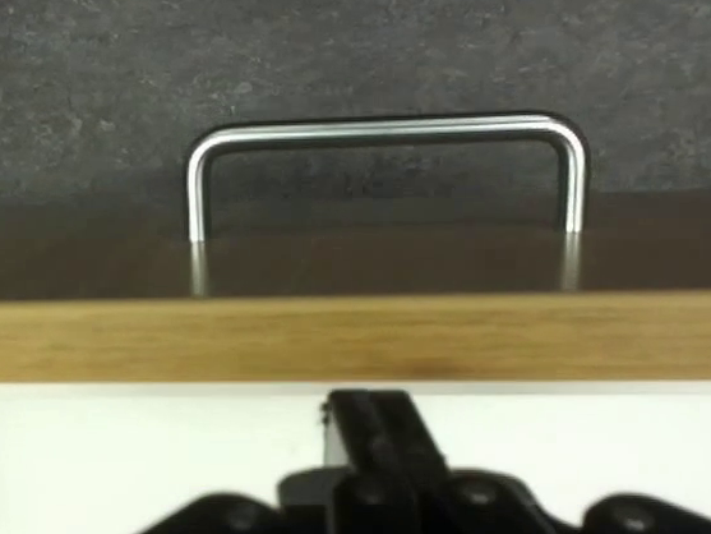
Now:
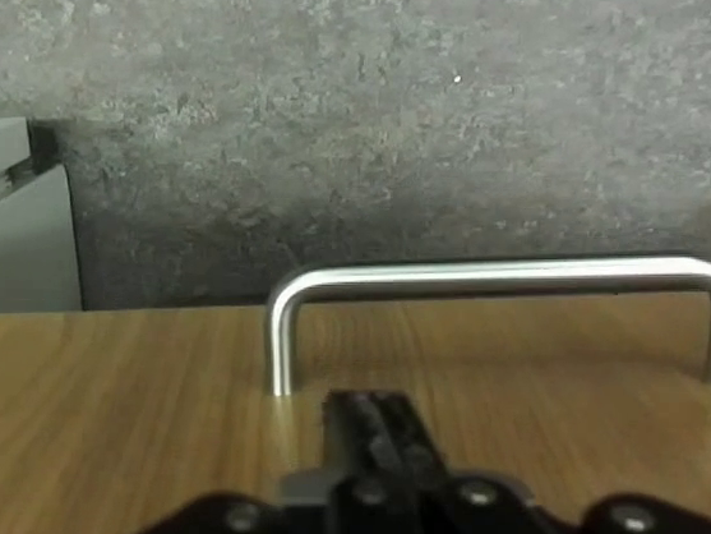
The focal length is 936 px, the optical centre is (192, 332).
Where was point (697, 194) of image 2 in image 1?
hidden
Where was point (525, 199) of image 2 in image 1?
hidden
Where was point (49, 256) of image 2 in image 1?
hidden
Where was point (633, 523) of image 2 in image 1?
on the gripper
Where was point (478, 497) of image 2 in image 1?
on the gripper
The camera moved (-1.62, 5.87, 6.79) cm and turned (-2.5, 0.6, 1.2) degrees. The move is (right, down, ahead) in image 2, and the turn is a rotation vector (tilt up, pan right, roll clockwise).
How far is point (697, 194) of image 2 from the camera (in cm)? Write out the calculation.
Same point in image 1: hidden, so can't triangulate
Depth by eye ≈ 91.4 cm
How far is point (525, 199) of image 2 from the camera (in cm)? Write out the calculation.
Same point in image 1: hidden, so can't triangulate
Depth by eye ≈ 93.4 cm
